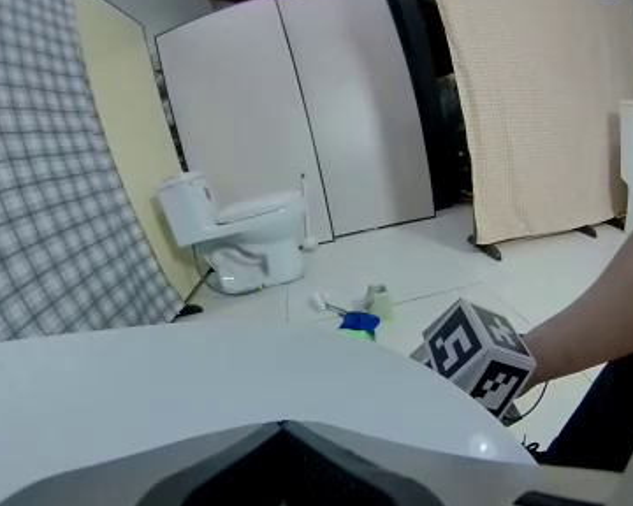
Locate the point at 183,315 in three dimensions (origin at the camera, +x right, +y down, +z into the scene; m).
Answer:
(-0.645, 0.297, 1.167)

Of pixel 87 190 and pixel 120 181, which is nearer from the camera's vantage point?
pixel 87 190

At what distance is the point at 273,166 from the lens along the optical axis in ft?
5.589

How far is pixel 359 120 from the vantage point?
1619mm

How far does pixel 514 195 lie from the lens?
44.36 inches

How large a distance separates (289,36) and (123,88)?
1.059m

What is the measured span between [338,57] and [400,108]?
19.92 inches

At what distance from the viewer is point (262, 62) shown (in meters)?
1.528

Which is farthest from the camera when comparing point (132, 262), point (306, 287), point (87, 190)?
point (306, 287)

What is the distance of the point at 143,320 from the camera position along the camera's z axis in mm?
869

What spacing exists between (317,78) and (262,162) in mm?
649

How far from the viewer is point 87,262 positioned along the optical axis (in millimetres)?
675

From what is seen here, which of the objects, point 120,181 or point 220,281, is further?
point 220,281

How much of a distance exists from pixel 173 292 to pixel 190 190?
1.576 feet

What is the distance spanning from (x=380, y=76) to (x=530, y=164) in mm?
1026

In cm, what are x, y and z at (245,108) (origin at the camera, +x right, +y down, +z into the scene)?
(-44.8, -96.1, 160.8)

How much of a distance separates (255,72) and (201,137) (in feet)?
1.836

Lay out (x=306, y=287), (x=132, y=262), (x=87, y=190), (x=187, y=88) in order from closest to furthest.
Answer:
(x=87, y=190), (x=132, y=262), (x=306, y=287), (x=187, y=88)

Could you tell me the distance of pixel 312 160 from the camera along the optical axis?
1694 mm

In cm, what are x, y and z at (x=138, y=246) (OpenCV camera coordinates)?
(-73.7, -3.9, 96.3)

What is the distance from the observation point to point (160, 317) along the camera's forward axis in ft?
3.238

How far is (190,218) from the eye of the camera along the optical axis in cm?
110.2
